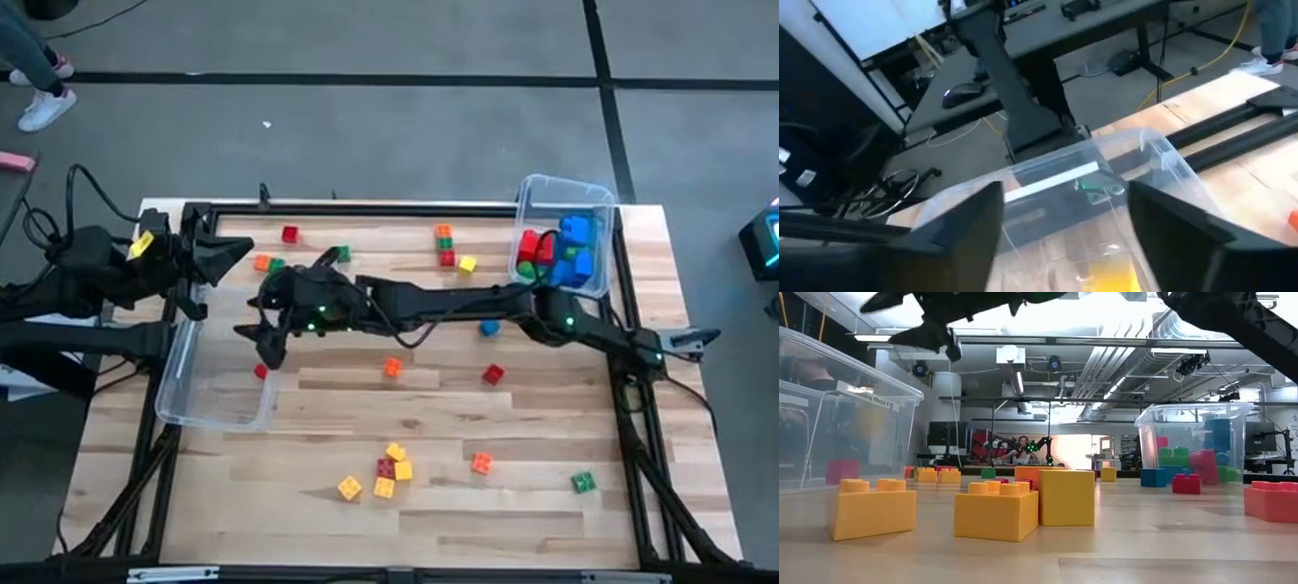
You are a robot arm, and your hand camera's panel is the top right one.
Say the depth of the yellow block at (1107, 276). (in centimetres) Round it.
31 centimetres
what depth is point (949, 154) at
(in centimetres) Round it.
231 centimetres
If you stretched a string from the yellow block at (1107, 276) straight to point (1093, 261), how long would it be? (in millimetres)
27 millimetres
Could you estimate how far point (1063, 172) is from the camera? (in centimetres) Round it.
29 centimetres
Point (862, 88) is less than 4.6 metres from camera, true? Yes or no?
yes
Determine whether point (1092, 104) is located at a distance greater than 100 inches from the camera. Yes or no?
no
